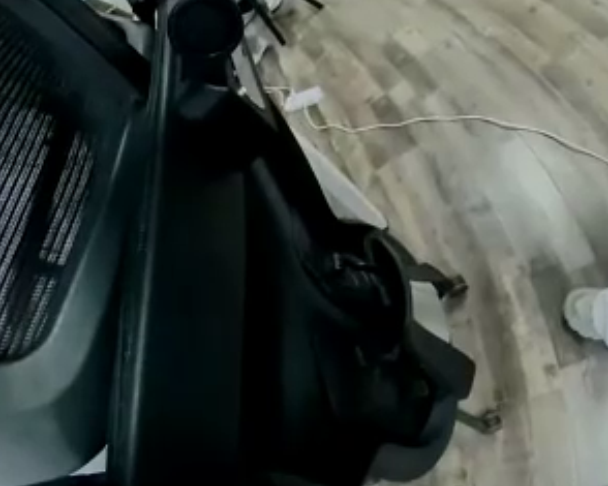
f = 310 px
Input: Point (371, 180) is how far from the camera?
Output: 1.32 meters
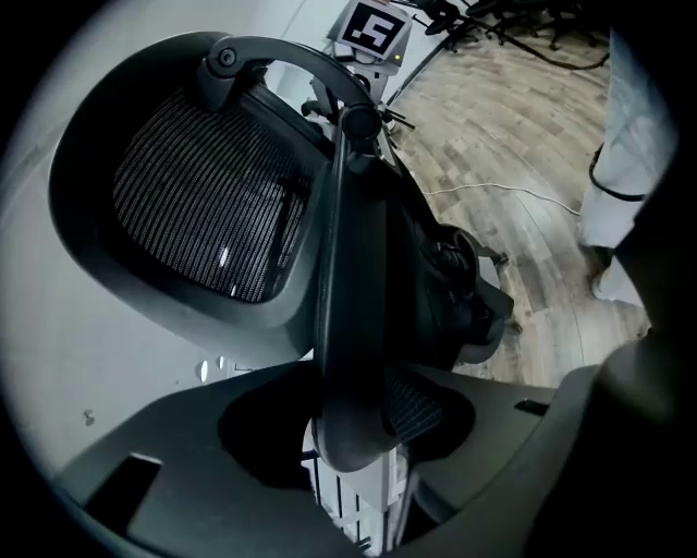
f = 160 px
Input: Point (487, 376) is how far from the camera?
Output: 0.64 meters
